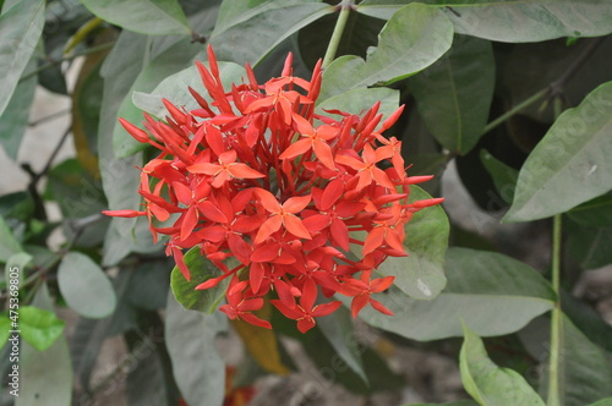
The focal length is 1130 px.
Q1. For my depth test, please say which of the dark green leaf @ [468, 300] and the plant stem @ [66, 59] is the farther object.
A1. the plant stem

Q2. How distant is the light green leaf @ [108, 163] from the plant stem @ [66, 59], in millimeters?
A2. roughly 115 millimetres

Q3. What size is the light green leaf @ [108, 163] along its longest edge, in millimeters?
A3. roughly 78 millimetres

